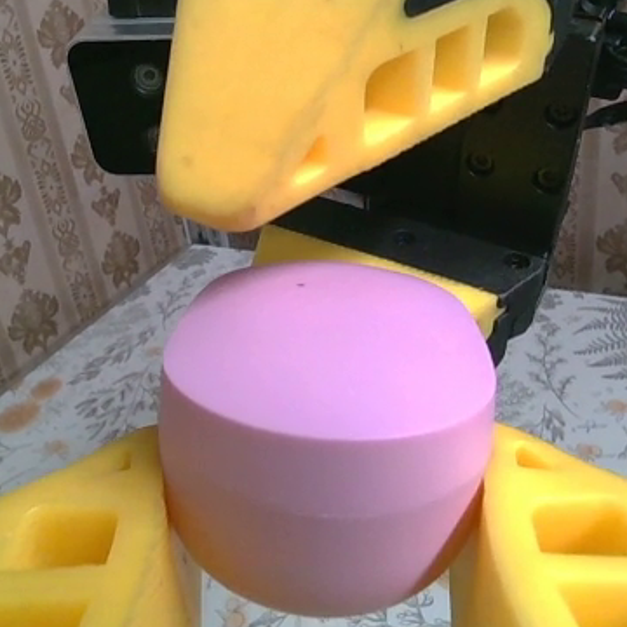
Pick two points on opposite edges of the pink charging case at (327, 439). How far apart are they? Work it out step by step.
True size: about 3.5 cm
Endpoints: (159, 426), (488, 452)
Size in the image = sqrt((488 - 159)^2 + (452 - 426)^2) = 330 px
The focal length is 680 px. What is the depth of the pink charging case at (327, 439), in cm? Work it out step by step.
Distance from the camera = focal length * true size / size in the image = 680 * 3.5 / 330 = 7.2 cm
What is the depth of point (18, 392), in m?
0.641
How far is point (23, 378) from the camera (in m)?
0.662
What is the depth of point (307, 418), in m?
0.064
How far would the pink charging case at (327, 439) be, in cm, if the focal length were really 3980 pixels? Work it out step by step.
Distance from the camera = focal length * true size / size in the image = 3980 * 3.5 / 330 = 42.2 cm
